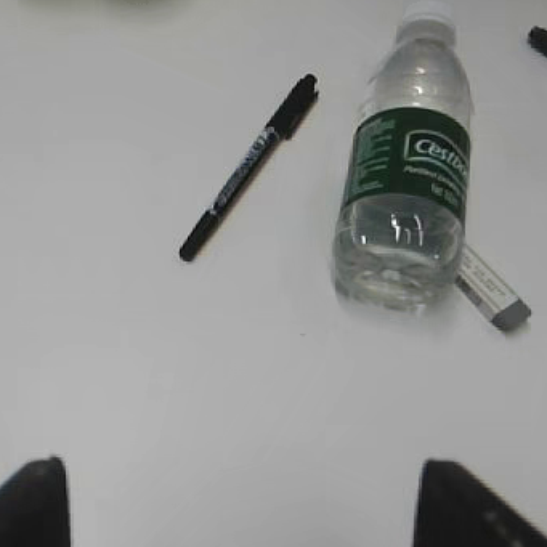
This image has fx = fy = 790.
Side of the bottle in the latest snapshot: right.
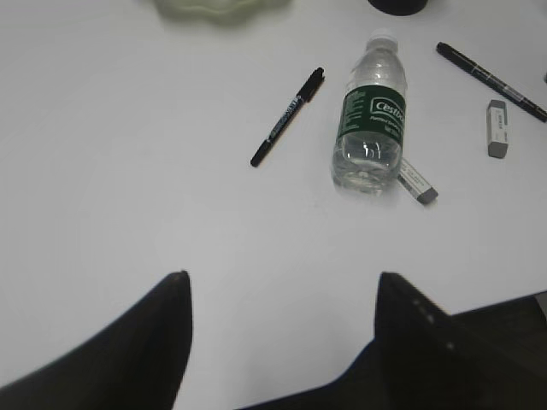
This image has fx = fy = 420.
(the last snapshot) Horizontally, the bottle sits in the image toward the right.
